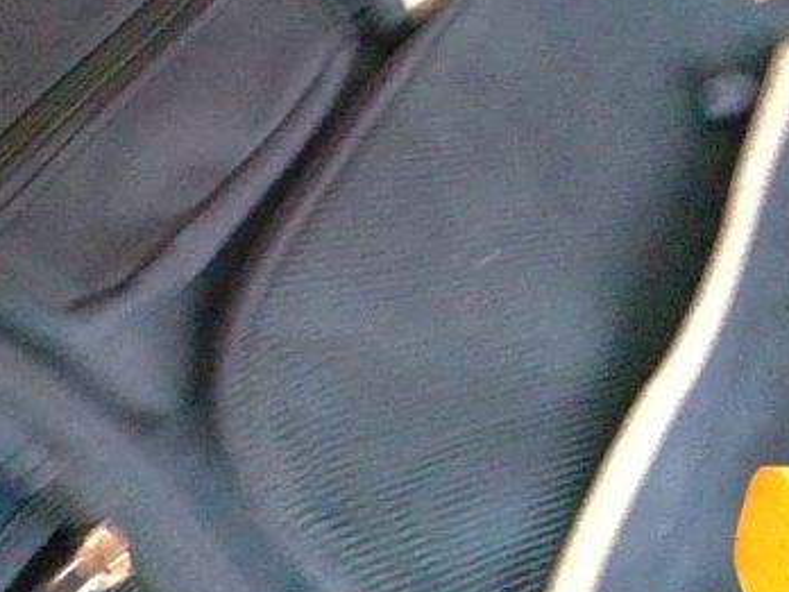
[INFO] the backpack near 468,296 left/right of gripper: right
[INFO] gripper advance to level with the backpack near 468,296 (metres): 0.114
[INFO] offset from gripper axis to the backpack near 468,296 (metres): right by 0.043, then down by 0.048
